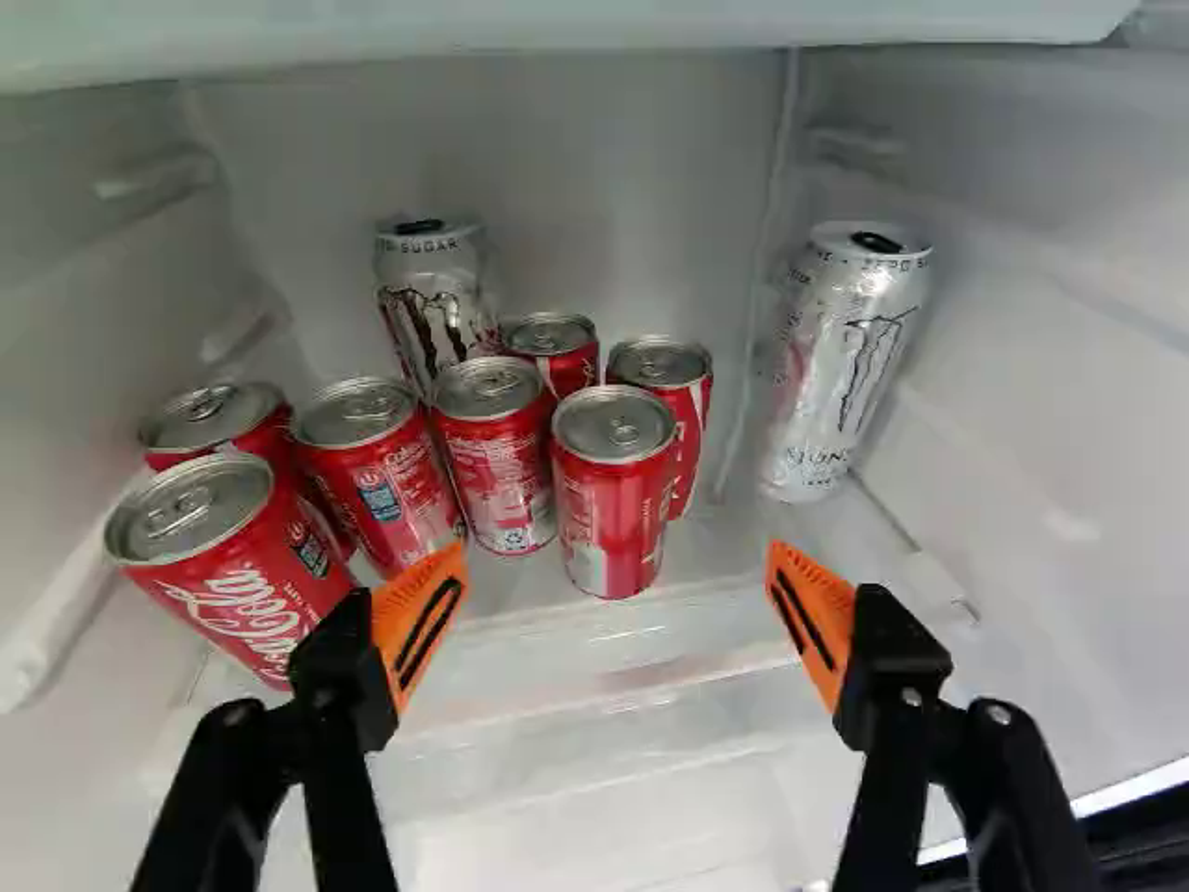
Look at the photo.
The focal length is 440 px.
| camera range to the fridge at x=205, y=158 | 0.26 m |
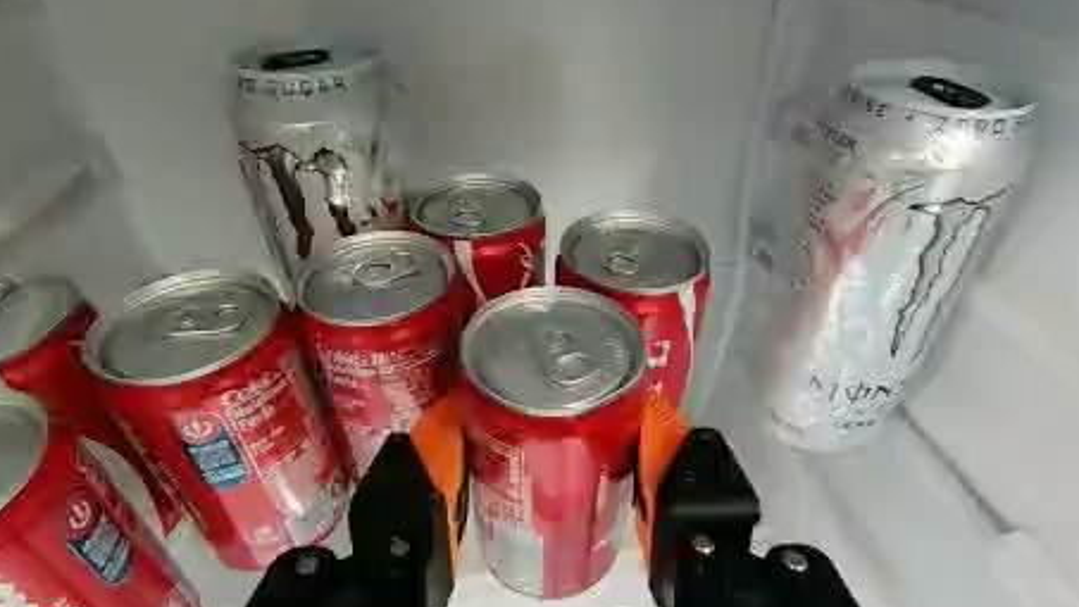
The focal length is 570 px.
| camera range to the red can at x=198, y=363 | 0.16 m |
